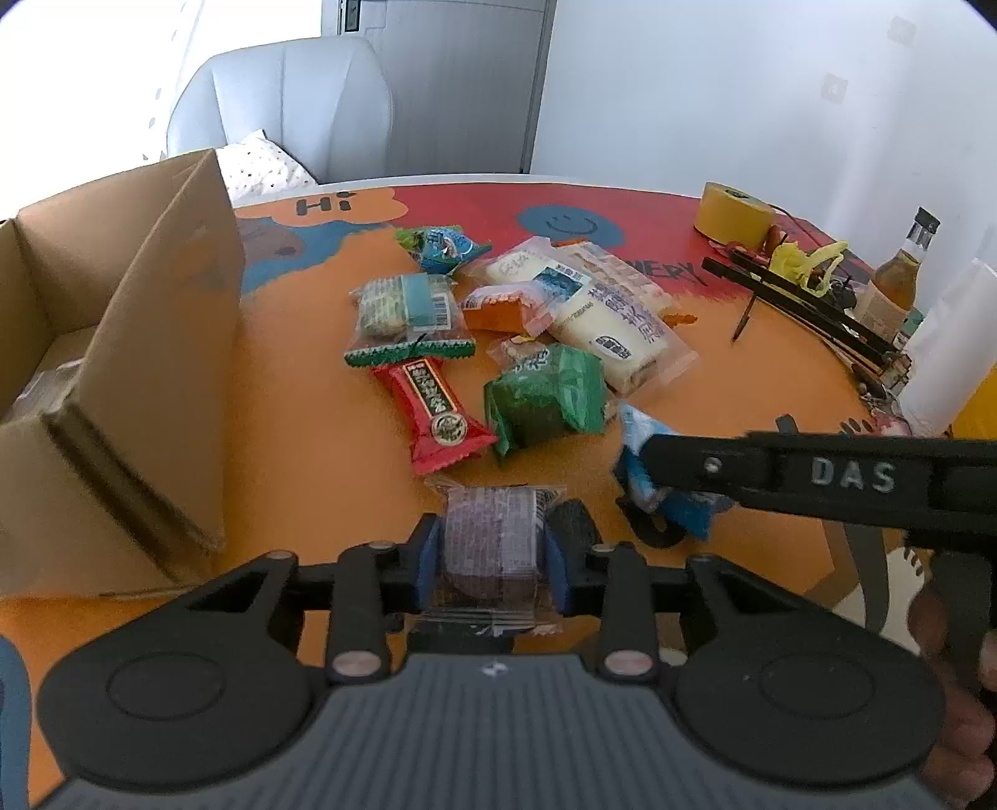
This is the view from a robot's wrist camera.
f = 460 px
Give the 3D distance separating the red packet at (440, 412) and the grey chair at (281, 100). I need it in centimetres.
93.0 centimetres or so.
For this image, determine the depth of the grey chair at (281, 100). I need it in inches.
28.1 inches.
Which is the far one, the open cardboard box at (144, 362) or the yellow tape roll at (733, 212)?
Looks like the yellow tape roll.
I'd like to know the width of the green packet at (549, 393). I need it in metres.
0.034 metres, roughly.
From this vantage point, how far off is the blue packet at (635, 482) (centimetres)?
It's about 16.6 centimetres away.
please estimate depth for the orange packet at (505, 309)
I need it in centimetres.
Approximately 22.7 centimetres.
